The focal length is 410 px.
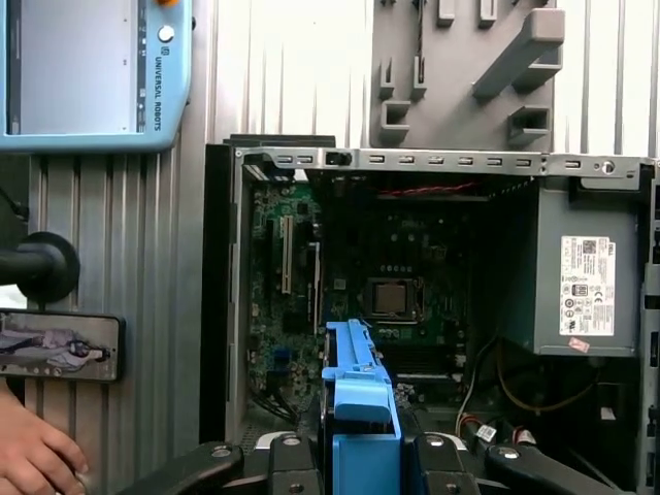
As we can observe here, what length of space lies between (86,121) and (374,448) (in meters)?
0.478

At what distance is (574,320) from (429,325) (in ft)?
0.545

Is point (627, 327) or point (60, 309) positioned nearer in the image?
point (627, 327)

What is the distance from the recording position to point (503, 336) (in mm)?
376

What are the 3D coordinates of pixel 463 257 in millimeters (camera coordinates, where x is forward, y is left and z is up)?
(457, -150, -6)

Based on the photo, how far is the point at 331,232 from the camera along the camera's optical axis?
1.507 feet

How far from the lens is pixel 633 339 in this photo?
1.029ft

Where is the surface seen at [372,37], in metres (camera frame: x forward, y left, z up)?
(0.467, -0.049, 0.247)

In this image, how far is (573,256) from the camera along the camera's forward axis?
0.315 meters

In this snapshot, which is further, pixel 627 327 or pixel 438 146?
pixel 438 146

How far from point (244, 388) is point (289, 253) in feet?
0.484

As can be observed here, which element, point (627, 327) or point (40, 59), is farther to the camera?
point (40, 59)

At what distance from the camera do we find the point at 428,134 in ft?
1.529

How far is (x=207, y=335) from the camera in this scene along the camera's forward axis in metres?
0.303

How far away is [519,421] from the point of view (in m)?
0.444

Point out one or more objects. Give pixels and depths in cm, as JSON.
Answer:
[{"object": "phone", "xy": [60, 345], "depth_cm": 46.7}, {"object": "pale blue pendant", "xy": [94, 71], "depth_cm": 44.8}]

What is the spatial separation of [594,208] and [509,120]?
0.620 feet

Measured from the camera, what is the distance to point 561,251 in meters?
0.315
